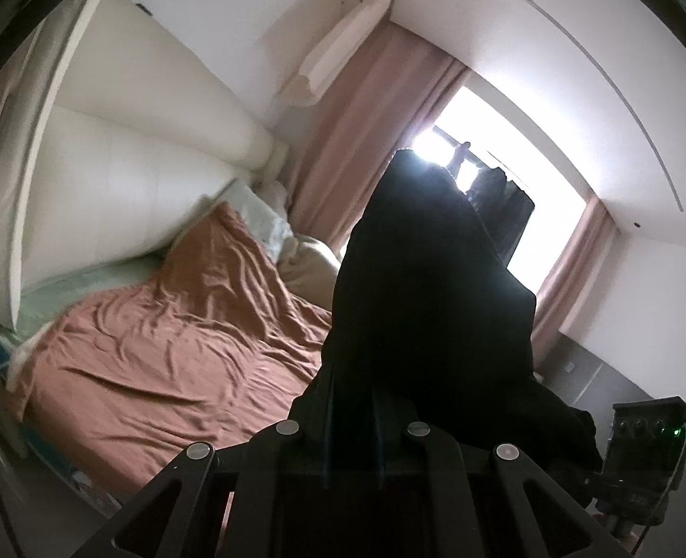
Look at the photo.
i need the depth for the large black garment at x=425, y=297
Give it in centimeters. The camera is 9.9 cm from the large black garment at x=425, y=297.
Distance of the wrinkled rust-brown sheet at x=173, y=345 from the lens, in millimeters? That's 591 mm.
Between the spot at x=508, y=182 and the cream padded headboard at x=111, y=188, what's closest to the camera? The cream padded headboard at x=111, y=188, I think.
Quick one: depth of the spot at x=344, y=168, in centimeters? It's roughly 182.2 cm from the lens.
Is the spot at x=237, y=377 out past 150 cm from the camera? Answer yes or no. No.
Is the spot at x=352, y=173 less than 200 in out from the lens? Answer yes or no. Yes.
